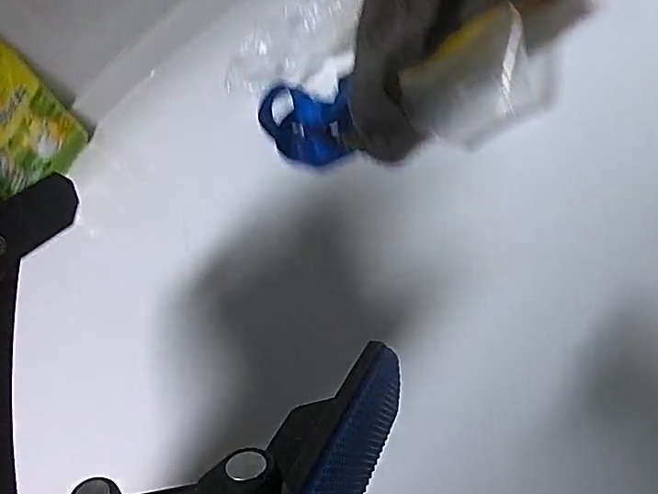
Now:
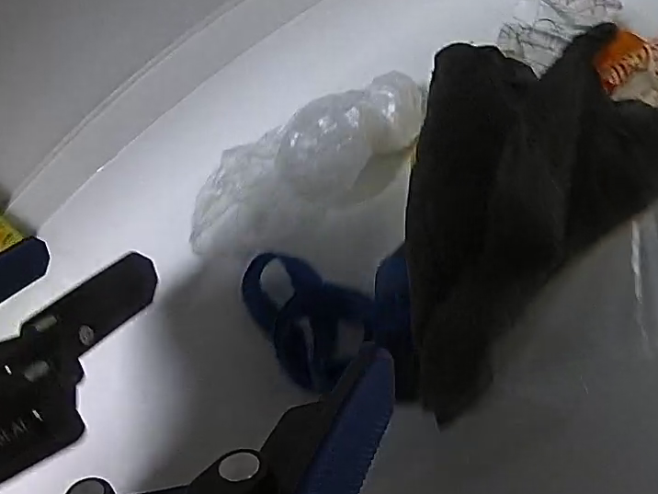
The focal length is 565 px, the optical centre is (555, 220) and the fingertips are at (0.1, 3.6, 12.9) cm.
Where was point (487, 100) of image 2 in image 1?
out of view
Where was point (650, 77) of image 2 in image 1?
out of view
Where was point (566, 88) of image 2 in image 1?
out of view
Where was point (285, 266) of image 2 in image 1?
[291, 95]
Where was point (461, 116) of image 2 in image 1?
out of view
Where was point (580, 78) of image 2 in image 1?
out of view
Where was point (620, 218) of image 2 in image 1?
[481, 9]
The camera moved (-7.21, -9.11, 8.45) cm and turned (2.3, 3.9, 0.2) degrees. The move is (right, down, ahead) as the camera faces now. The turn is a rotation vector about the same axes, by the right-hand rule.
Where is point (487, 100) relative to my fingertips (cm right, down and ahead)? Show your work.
Same point in image 1: out of view, so can't triangulate
Estimated depth ≈ 16.1 cm
Right of the camera = (x - centre x) * depth / focal length = (487 - 555) * 16.1 / 565 = -1.9 cm
Down from the camera = (y - centre y) * depth / focal length = (100 - 220) * 16.1 / 565 = -3.4 cm
Offset = (right, down, depth) - fingertips = (-1.9, -3.4, 16.1) - (0.1, 3.6, 12.9) = (-2.0, -7.0, 3.2) cm
Between the fingers? no
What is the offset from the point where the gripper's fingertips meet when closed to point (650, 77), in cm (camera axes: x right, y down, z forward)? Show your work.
Same point in image 1: out of view, so can't triangulate
Estimated depth ≈ 24.5 cm
Right of the camera ≈ 4.3 cm
Down from the camera ≈ -6.4 cm
Offset = (right, down, depth) - fingertips = (4.3, -6.4, 24.5) - (0.1, 3.6, 12.9) = (4.2, -10.0, 11.6) cm
Between the fingers? no
